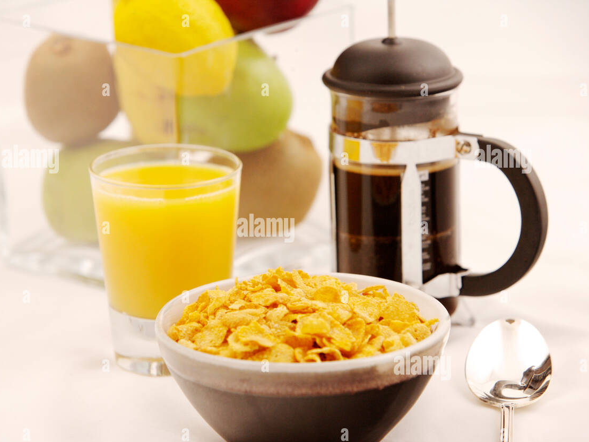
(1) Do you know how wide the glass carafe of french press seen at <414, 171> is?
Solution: Roughly 10.1 cm.
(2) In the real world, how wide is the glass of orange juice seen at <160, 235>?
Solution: 7.6 cm or so.
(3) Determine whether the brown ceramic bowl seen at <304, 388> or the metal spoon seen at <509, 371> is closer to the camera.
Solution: The brown ceramic bowl.
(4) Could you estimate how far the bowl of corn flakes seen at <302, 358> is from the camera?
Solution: It's 59.1 cm away.
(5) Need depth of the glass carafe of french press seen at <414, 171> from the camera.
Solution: Looks like 72.6 cm.
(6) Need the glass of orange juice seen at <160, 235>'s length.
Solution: I make the glass of orange juice seen at <160, 235> about 12.5 cm.
